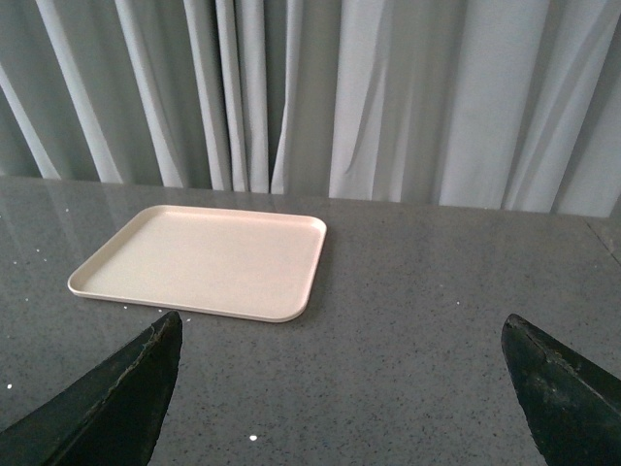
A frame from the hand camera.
the spot at pixel [340, 19] distance from lens:
21.5 in
the spot at pixel [596, 146] distance from lens:
22.0 in
the spot at pixel [419, 49] distance from lens:
21.0 in
the spot at pixel [30, 341] distance from lens:
16.2 in
the spot at pixel [344, 26] distance from lens:
20.7 in
the spot at pixel [431, 238] distance from lens:
22.9 in
lens-to-spot at pixel [277, 293] distance:
18.7 in
